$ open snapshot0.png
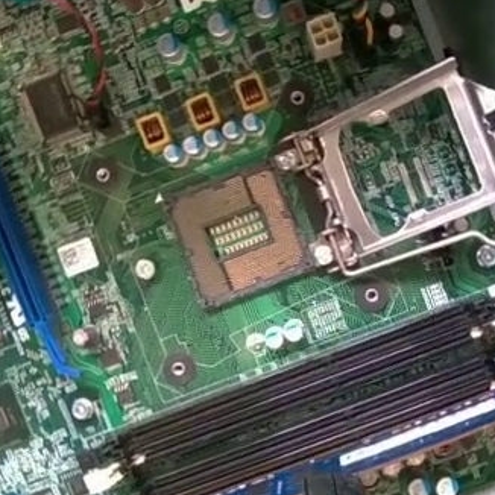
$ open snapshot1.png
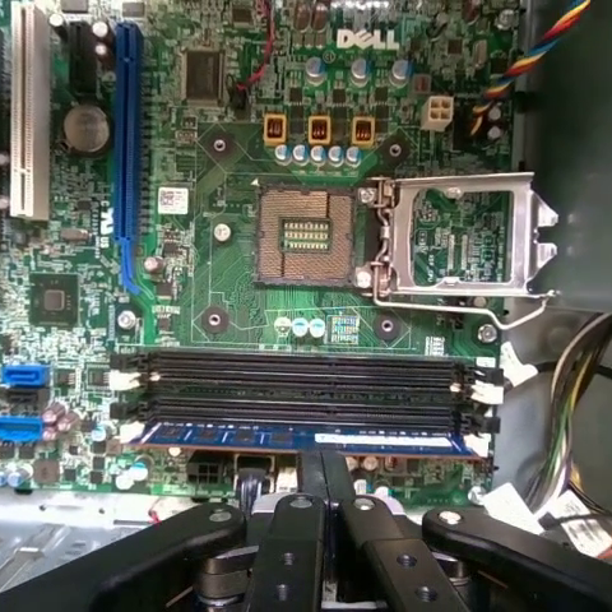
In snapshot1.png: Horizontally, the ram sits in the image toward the left.
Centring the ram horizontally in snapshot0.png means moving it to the left.
